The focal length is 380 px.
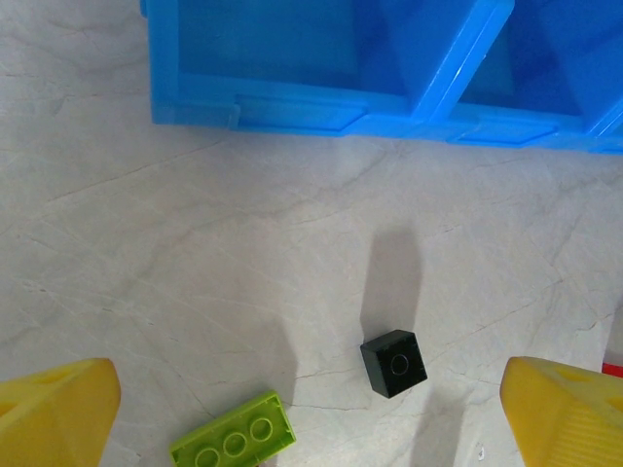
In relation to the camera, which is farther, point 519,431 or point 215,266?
point 215,266

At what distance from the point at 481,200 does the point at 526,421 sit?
25.0 centimetres

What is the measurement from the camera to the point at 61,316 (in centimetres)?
19.8

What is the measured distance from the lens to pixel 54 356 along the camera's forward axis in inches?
7.67

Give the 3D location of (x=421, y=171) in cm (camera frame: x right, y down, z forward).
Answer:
(8.8, -4.8, 28.9)

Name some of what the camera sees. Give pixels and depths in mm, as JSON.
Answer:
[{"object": "lime-green brick", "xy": [234, 443], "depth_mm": 211}, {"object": "divider", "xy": [458, 53], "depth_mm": 193}, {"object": "black cube", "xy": [394, 364], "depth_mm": 238}]

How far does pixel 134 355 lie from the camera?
0.208 meters

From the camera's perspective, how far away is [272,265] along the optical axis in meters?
0.240

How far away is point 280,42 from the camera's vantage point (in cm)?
25.5

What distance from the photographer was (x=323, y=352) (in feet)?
0.807

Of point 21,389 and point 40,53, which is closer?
point 21,389

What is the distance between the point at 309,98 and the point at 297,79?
0.224 ft

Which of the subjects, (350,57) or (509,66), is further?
(509,66)

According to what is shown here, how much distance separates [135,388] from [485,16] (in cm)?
26.0

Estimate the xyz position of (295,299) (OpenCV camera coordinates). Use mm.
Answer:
(-7, 41, 243)

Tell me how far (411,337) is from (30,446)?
21.4cm

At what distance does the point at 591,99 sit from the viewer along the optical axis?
0.884 ft

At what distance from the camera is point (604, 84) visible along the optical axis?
262mm
